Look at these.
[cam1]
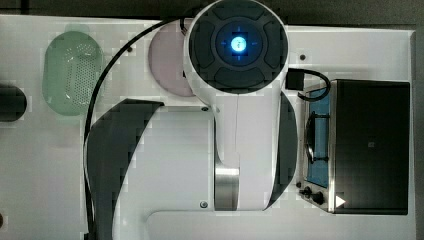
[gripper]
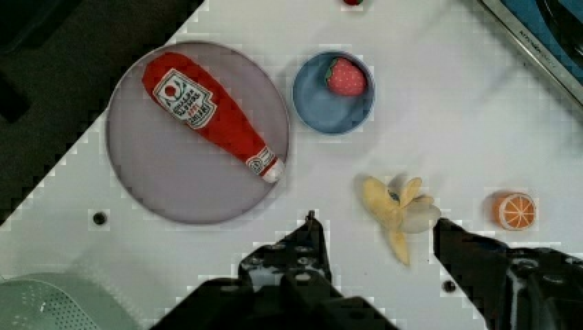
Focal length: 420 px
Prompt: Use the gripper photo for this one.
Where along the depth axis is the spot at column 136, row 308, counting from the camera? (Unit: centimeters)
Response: 60.9 centimeters.

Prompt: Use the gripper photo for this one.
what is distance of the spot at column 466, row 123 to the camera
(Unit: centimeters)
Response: 63.2 centimeters.

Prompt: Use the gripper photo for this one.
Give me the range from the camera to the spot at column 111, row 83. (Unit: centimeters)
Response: 132.4 centimeters.

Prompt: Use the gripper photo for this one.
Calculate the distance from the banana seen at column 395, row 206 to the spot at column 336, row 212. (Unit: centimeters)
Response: 8.5 centimeters.

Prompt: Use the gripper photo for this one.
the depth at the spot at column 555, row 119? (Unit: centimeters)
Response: 63.7 centimeters.

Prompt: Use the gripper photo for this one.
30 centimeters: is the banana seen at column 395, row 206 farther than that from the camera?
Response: Yes.

